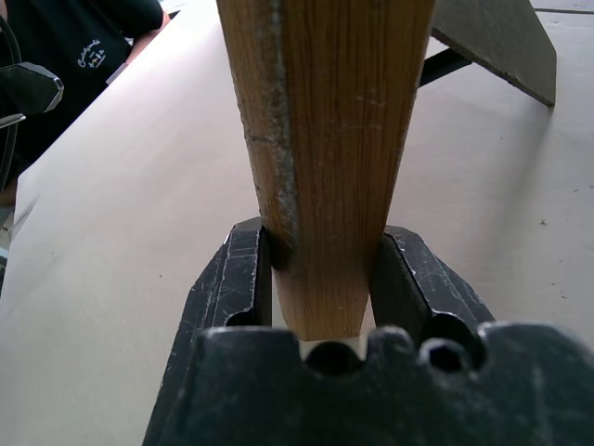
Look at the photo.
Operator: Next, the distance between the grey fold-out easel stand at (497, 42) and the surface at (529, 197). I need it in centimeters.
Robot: The estimated distance from the surface at (529, 197) to the grey fold-out easel stand at (497, 42) is 5.5 centimetres.
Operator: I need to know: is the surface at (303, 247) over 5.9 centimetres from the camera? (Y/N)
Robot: Y.
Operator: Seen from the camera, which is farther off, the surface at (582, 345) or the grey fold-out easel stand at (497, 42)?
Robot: For the surface at (582, 345) versus the grey fold-out easel stand at (497, 42), the deeper object is the grey fold-out easel stand at (497, 42).
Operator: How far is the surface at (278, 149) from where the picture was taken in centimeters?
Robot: In camera coordinates, the surface at (278, 149) has a depth of 6.4 centimetres.
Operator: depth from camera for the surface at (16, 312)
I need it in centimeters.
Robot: The surface at (16, 312) sits 29.6 centimetres from the camera.
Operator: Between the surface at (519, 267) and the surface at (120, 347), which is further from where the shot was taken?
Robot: Depth comparison of the surface at (120, 347) and the surface at (519, 267): the farther is the surface at (120, 347).
